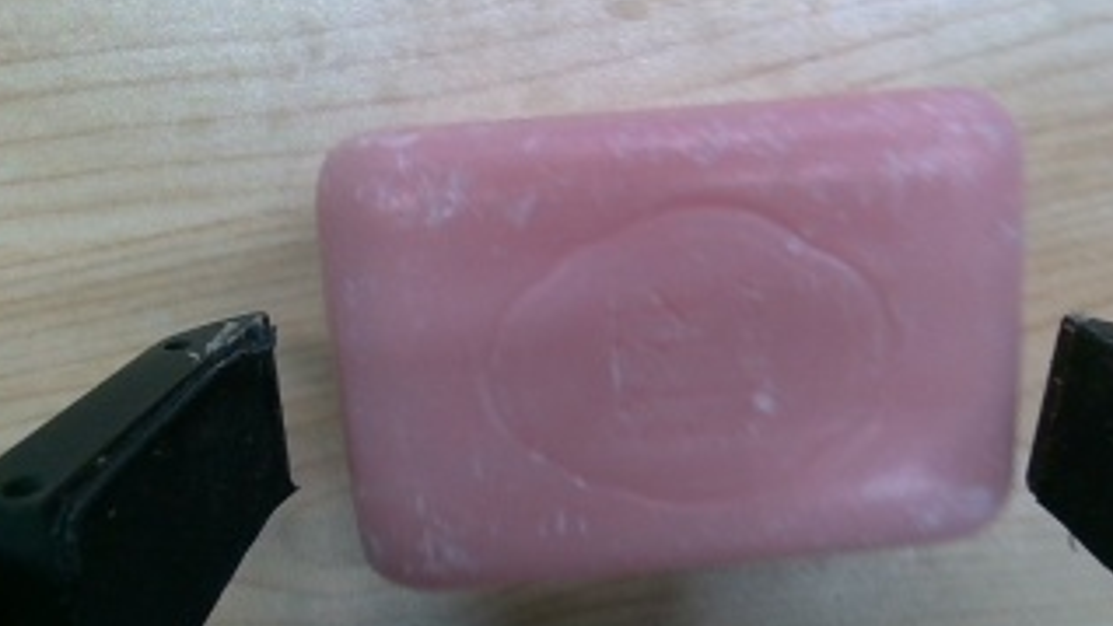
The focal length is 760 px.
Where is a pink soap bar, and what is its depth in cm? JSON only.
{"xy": [677, 302], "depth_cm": 7.8}
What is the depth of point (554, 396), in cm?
8.0
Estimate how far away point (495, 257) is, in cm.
7.7
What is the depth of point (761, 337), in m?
0.079
